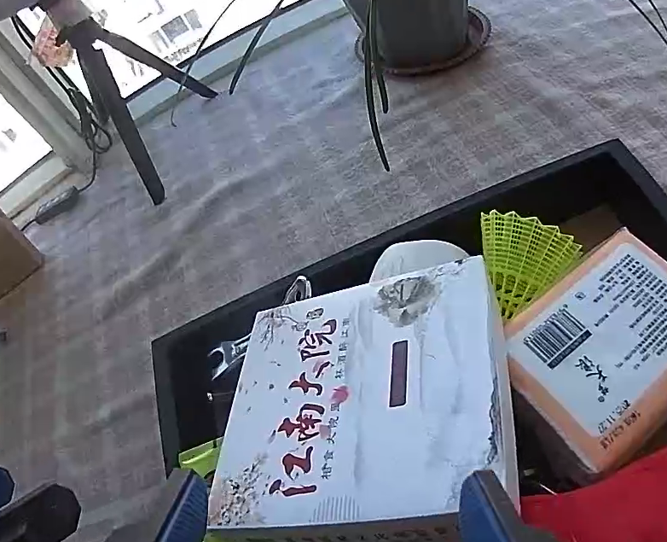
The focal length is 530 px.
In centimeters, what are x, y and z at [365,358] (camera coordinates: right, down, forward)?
(1.3, 3.6, 21.6)

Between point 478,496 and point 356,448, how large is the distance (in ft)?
0.29

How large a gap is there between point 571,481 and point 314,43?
19.94 inches

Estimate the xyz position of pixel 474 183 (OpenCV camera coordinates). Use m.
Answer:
(0.101, -0.065, 0.366)

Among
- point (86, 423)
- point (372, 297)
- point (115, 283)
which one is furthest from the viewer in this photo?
point (115, 283)

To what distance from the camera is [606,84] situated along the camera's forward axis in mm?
381

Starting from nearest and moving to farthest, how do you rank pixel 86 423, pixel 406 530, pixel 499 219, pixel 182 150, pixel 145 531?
pixel 145 531 → pixel 406 530 → pixel 499 219 → pixel 86 423 → pixel 182 150

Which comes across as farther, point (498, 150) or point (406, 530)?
point (498, 150)

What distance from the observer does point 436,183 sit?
0.38 metres

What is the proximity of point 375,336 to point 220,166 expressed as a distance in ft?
1.01

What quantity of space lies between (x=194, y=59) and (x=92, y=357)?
0.36 metres

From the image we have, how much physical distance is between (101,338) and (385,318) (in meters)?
0.29

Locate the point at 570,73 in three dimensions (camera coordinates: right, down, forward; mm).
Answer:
(202, -176, 401)

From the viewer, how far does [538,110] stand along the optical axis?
0.39 m

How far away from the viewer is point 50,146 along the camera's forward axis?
58.0 centimetres

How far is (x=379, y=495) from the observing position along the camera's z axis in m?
0.17

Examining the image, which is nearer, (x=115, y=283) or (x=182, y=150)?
(x=115, y=283)

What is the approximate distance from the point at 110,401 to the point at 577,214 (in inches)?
14.30

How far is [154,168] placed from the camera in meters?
0.47

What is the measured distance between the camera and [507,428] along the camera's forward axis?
17.8 centimetres

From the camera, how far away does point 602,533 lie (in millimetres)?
148

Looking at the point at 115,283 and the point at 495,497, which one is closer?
the point at 495,497

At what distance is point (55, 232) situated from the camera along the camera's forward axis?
529 mm
